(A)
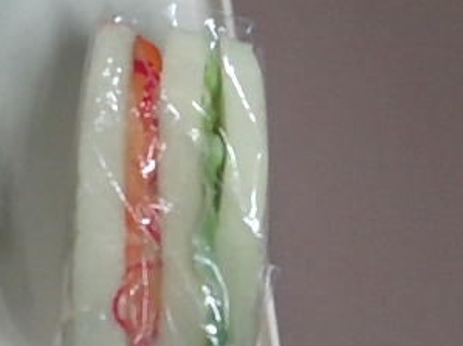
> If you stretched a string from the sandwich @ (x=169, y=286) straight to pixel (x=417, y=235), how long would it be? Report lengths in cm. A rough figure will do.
18
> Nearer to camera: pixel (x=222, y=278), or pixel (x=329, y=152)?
pixel (x=222, y=278)
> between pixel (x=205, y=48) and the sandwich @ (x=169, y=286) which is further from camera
pixel (x=205, y=48)
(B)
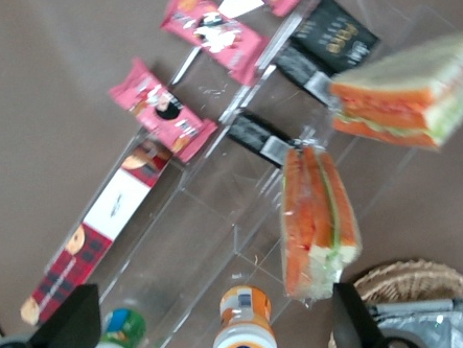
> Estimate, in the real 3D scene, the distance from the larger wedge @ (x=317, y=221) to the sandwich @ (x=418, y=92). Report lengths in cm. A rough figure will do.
12
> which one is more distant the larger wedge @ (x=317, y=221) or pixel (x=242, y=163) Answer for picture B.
pixel (x=242, y=163)
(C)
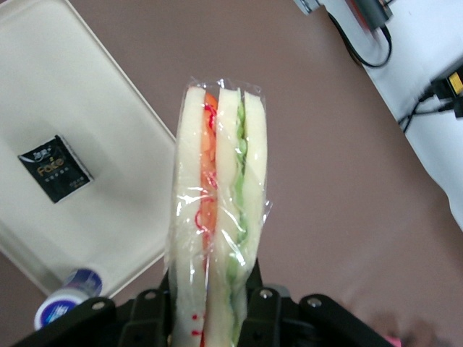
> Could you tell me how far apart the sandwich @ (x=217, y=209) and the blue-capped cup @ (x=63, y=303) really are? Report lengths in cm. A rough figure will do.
29
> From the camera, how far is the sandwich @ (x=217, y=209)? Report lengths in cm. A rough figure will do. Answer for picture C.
13
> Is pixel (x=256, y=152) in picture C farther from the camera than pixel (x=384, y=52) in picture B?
no
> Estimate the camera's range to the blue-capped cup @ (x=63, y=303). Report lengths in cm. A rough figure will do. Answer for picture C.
31
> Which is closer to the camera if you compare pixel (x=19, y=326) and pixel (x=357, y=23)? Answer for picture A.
pixel (x=19, y=326)
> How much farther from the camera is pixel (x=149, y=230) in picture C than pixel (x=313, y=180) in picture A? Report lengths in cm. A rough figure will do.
15
